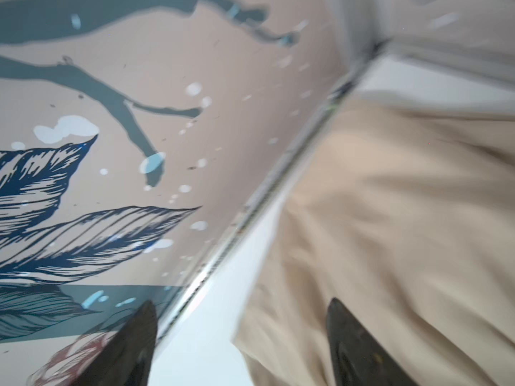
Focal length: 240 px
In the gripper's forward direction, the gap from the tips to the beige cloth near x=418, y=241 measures 0.082 metres.
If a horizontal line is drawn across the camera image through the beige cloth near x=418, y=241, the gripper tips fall below it.
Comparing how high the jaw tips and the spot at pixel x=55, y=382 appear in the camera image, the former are higher.
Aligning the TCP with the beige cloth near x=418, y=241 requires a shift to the right.
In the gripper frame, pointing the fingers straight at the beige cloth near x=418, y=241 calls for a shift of 0.140 metres to the right and 0.041 metres down.
